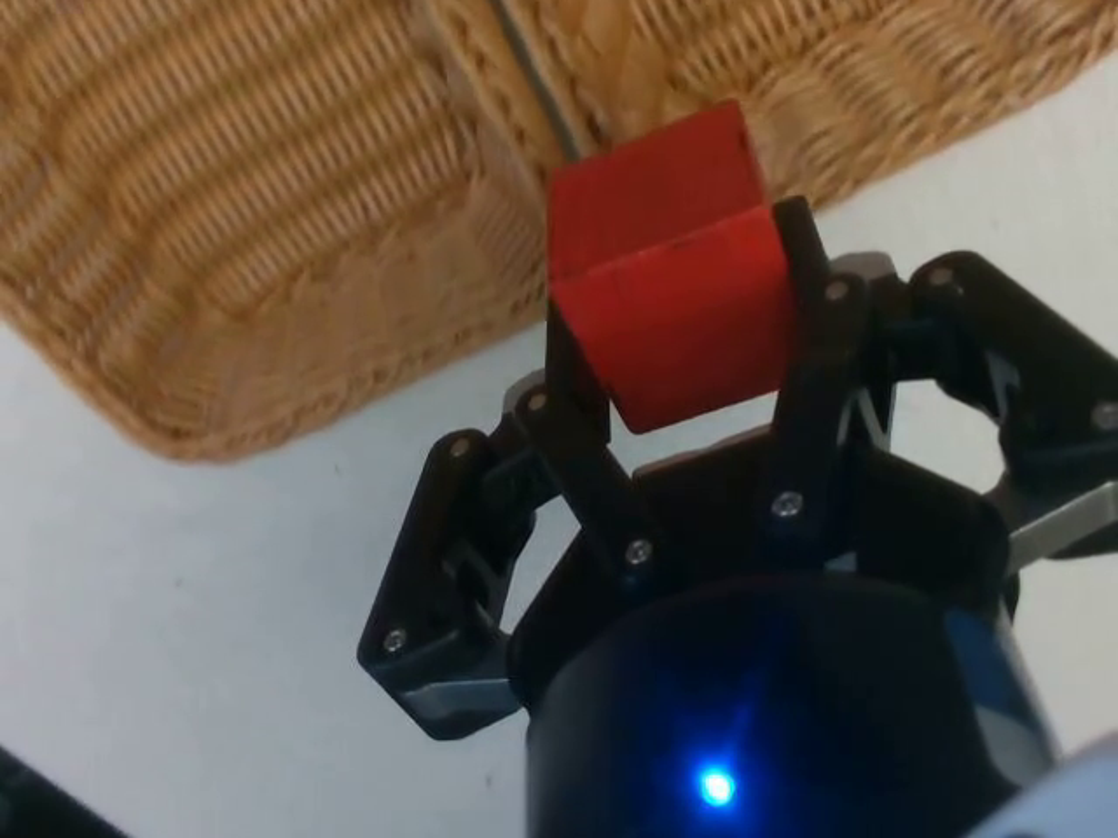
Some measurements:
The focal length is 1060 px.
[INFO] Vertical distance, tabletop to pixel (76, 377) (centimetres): 5.5
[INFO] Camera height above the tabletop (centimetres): 38.2
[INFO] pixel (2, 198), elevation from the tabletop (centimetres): 2.8
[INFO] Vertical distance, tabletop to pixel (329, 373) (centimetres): 4.7
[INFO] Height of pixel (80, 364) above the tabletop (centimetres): 5.3
